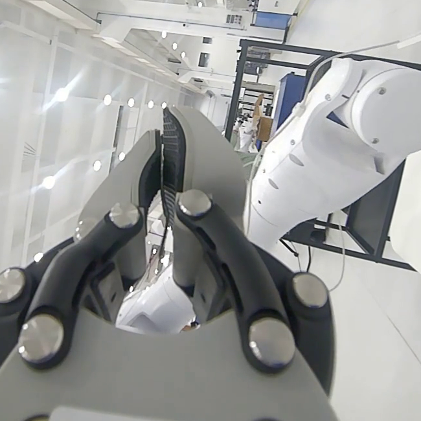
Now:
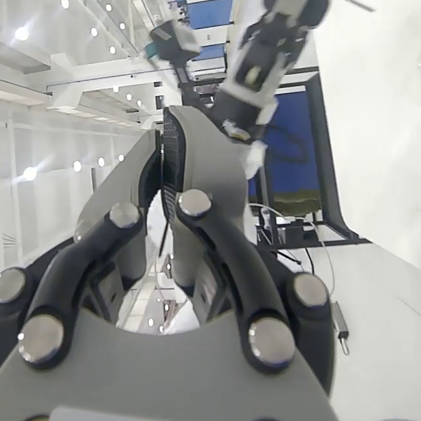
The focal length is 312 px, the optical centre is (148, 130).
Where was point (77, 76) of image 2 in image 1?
[130, 10]
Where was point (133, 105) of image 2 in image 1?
[177, 55]
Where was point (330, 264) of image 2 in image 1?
[330, 265]
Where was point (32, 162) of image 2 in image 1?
[66, 85]
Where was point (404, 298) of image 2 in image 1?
[399, 323]
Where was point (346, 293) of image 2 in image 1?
[336, 298]
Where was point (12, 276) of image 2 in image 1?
on the gripper
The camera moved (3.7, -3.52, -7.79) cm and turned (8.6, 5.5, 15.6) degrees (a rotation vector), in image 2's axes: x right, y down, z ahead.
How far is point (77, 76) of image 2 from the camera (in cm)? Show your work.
In image 1: (130, 10)
Lens distortion: small
With the camera's turn undone = (130, 10) rotated by (-8.6, -5.5, -15.6) degrees = (77, 72)
Parallax in y = 72 - 76 = -4 px, too small to triangulate
Depth by eye: about 527.1 cm
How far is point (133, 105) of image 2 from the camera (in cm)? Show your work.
In image 1: (177, 55)
Lens distortion: small
With the camera's turn undone = (177, 55) rotated by (-8.6, -5.5, -15.6) degrees = (133, 102)
Parallax in y = 102 - 105 = -3 px, too small to triangulate
Depth by eye: about 680.4 cm
